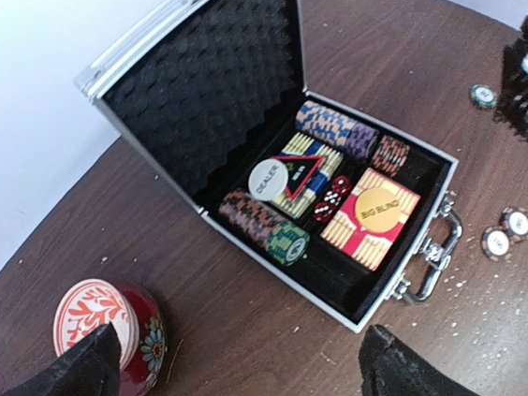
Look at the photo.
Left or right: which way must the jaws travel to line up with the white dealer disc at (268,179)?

Right

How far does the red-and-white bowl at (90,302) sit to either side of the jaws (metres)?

0.18 m to the left

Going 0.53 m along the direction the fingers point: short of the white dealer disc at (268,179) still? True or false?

False

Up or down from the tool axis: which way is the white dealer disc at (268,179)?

Down

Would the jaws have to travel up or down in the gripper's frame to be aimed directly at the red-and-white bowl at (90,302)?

Down

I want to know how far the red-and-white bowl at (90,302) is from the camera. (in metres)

About 0.33 m

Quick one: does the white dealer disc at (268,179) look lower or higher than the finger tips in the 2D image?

Higher

